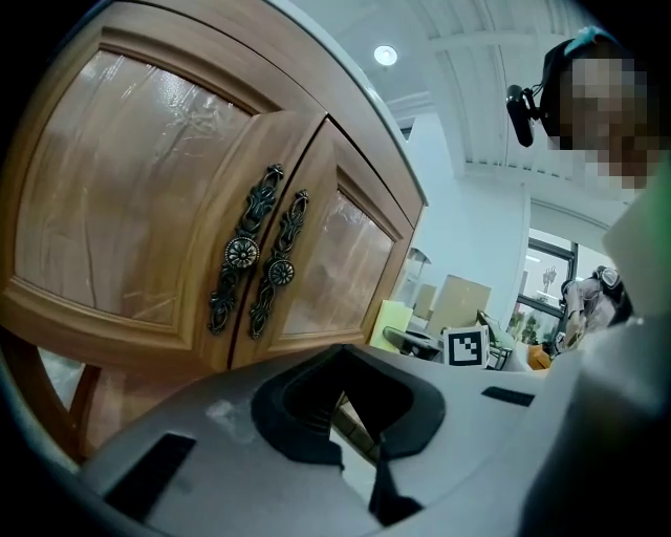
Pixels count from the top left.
true distance the spot at pixel 199,285 to the spot at pixel 253,133: 120 millimetres
the spot at pixel 199,285 depth value: 94 millimetres
the spot at pixel 229,356 ↔ the spot at pixel 414,203 distance: 373 millimetres
estimated depth of the spot at pixel 229,356: 121 millimetres
nearer of the spot at pixel 431,153 and the spot at pixel 369,267: the spot at pixel 369,267
farther from lens, the spot at pixel 253,133 or the spot at pixel 414,203: the spot at pixel 414,203
estimated depth of the spot at pixel 342,186: 162 millimetres
